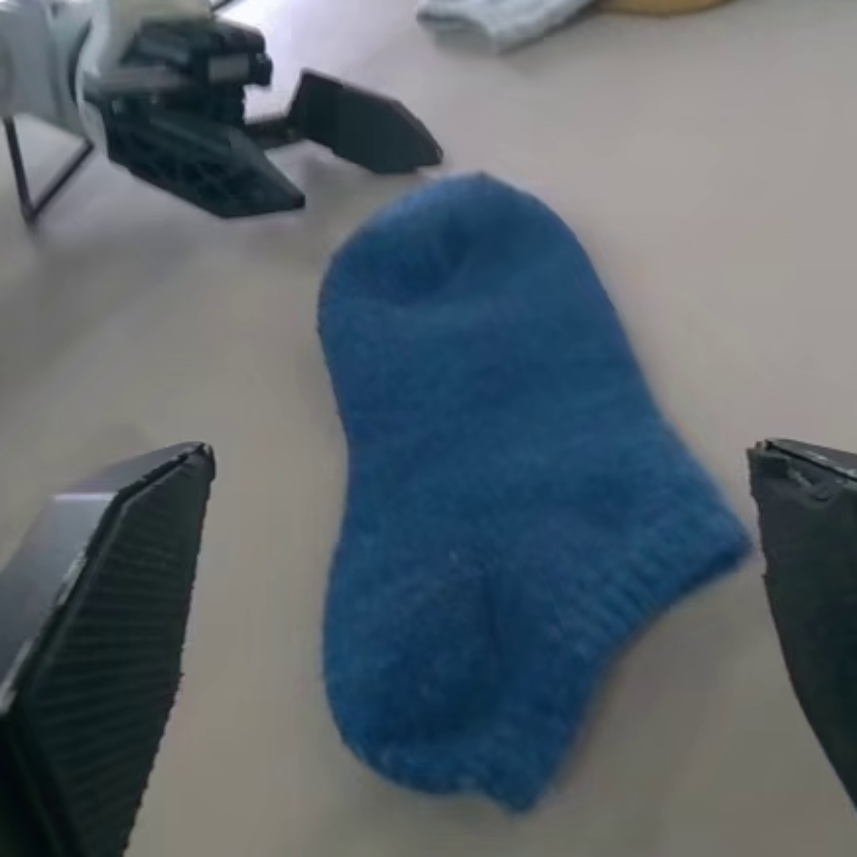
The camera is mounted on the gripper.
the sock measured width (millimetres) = 88
